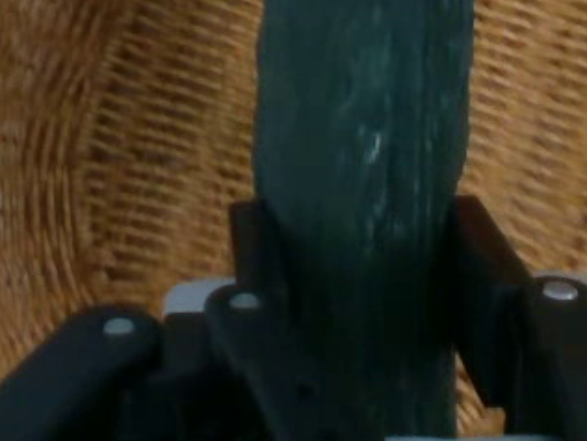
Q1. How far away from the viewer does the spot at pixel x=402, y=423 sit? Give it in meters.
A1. Around 0.18 meters.

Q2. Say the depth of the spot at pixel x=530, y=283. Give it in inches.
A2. It's 6 inches away.

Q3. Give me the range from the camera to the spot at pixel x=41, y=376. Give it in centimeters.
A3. The camera is 13 centimeters from the spot at pixel x=41, y=376.

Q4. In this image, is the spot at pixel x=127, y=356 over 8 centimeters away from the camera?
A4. Yep

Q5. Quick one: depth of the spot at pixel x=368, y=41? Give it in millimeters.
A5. That's 176 millimeters.

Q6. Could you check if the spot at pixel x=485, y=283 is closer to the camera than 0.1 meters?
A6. Nope

